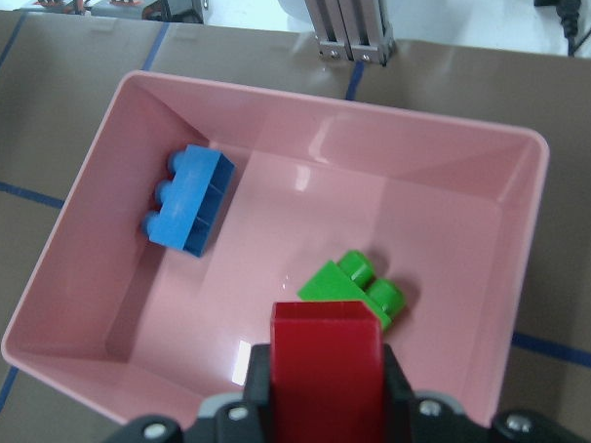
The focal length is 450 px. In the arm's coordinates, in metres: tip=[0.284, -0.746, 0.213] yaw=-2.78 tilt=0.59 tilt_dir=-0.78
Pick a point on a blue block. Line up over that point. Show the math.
Blue block: at (191, 199)
Where the gripper would land: (380, 390)
Offset right in the image ≈ -0.145 m
Offset up in the image ≈ 0.160 m
Image right, in the arm's axes = (cos(yaw), sin(yaw)) = (cos(-2.78), sin(-2.78)) = (-0.935, -0.354)
Image up, in the arm's axes = (-sin(yaw), cos(yaw)) = (0.354, -0.935)
Move = offset right · image right + offset up · image up = -0.145 · (-0.935, -0.354) + 0.160 · (0.354, -0.935) = (0.192, -0.098) m
Goal = tip + move = (0.284, -0.746) + (0.192, -0.098) = (0.476, -0.844) m
Length of the move = √(0.192² + (-0.098)²) = 0.216 m
Lined up already (within 0.02 m)? 0.216 ≥ 0.02, so no
